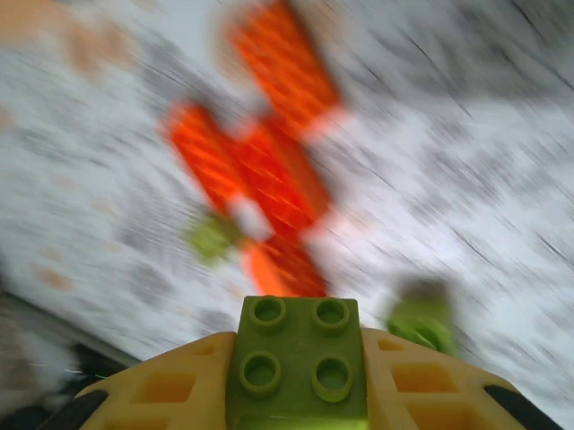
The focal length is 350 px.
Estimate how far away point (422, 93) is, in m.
0.146
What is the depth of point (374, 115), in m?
0.160
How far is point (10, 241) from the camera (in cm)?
46.7
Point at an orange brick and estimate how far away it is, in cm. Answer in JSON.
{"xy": [273, 44], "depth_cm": 16.0}
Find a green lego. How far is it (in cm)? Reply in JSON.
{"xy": [296, 378], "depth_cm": 7.7}
